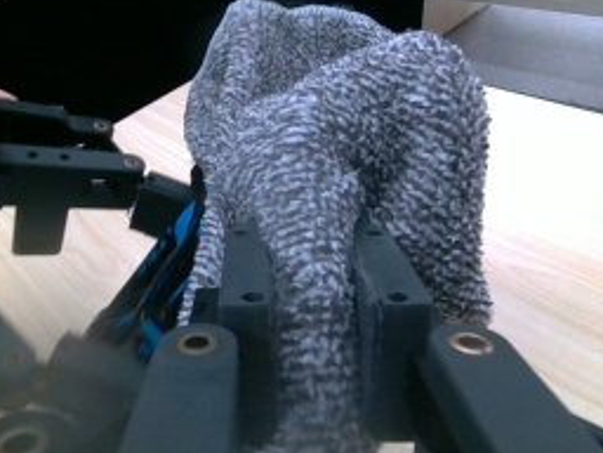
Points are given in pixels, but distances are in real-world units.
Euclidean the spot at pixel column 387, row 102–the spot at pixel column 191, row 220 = 8.7 centimetres.
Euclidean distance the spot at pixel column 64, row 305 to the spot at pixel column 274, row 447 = 31.7 centimetres.
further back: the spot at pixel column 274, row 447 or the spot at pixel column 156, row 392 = The spot at pixel column 274, row 447.
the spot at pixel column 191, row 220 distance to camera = 16.7 centimetres.
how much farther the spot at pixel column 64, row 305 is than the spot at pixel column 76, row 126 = 17.0 centimetres.
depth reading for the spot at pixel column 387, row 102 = 10.2 centimetres.
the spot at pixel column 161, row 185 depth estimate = 17.7 centimetres.
